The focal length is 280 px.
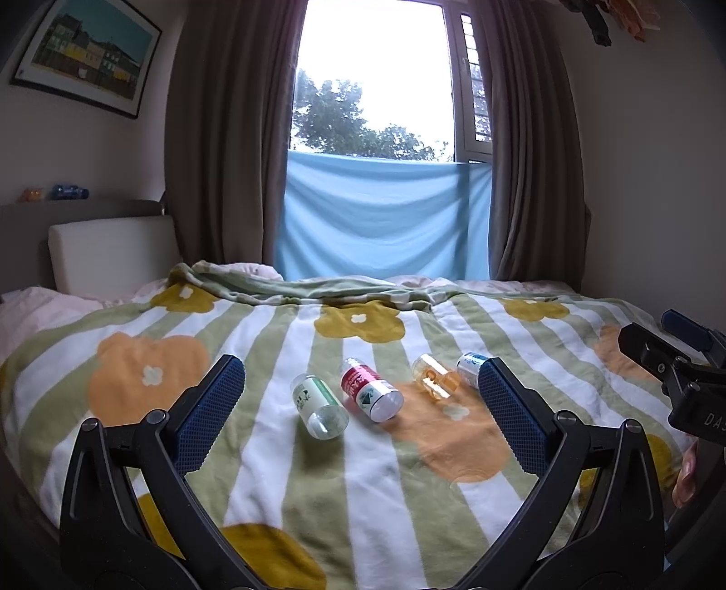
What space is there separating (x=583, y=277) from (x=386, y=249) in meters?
1.134

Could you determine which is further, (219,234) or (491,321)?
(219,234)

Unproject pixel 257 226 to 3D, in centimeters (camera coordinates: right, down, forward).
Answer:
(-40.5, -24.2, 101.8)

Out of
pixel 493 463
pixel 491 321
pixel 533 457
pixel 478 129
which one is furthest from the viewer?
pixel 478 129

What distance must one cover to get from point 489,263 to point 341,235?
74.8 cm

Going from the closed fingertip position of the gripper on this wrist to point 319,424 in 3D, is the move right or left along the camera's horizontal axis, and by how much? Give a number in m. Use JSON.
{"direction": "left", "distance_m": 0.058}

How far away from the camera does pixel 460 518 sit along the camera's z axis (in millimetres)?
224

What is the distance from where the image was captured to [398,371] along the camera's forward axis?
573 millimetres

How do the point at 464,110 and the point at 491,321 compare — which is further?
the point at 464,110

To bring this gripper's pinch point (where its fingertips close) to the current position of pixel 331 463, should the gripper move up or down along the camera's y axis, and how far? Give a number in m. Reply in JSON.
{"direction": "down", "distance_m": 0.197}

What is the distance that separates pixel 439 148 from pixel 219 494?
147.0 cm

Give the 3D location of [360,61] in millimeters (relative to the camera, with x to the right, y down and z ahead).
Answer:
(-9, -1096, 1021)

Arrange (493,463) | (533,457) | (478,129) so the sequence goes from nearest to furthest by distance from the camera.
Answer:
(533,457)
(493,463)
(478,129)

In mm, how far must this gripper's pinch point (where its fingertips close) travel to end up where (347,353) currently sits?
520

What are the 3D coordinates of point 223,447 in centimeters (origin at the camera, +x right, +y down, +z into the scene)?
(-19.5, 22.5, 31.3)

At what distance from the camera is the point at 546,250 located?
121.9 cm

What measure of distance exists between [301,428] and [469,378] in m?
0.312

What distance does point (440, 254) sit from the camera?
1340 millimetres

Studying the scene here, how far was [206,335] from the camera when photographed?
59.5 cm

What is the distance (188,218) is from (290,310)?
2.066 feet

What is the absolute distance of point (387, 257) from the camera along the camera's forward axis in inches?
50.74

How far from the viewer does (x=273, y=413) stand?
1.345ft

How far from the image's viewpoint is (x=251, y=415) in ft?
1.295

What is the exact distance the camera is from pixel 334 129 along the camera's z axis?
112.9 cm

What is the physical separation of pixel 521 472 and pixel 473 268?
1207 millimetres

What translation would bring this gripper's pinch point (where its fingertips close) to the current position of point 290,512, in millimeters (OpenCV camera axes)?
(-80, 213, 99)

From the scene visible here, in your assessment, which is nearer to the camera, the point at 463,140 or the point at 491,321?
the point at 491,321
